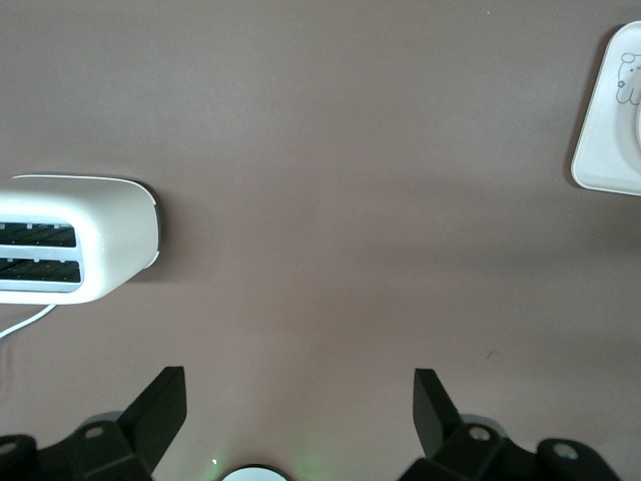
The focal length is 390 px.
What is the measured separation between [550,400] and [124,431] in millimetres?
743

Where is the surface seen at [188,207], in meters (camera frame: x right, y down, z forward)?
(-0.199, -0.054, 0.572)

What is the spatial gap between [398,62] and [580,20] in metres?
0.25

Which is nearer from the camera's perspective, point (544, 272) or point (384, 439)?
point (544, 272)

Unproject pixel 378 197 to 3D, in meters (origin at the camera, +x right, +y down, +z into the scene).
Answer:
(0.080, -0.069, 0.572)

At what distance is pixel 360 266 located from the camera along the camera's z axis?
0.60 meters

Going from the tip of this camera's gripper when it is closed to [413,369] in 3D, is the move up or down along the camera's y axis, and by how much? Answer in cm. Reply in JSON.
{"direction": "down", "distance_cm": 14.5}

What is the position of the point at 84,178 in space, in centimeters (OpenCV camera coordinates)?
(-33.6, -9.3, 54.2)

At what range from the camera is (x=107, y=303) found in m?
0.61

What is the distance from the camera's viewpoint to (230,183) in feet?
1.85

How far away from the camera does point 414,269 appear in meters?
0.60

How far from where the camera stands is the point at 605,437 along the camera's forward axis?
0.69 meters

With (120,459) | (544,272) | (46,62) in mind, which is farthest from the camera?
(544,272)

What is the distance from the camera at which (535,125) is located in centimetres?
54.8

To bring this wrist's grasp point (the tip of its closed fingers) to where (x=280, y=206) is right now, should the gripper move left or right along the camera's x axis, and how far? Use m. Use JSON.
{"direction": "left", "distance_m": 0.053}

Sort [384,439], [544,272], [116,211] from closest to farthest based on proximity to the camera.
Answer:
[116,211], [544,272], [384,439]

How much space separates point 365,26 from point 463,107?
17.4cm

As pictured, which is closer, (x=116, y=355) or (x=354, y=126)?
(x=354, y=126)

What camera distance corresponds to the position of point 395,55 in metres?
0.52

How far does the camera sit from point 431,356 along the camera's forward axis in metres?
0.64

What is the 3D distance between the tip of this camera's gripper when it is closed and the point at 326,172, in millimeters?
431

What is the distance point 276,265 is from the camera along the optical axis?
1.957ft

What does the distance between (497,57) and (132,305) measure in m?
0.65

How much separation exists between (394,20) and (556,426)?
71.4 cm

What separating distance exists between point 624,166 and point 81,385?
91.6 cm

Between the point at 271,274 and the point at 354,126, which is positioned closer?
the point at 354,126

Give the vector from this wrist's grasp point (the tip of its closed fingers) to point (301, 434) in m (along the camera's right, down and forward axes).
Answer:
(-0.028, 0.269, 0.511)
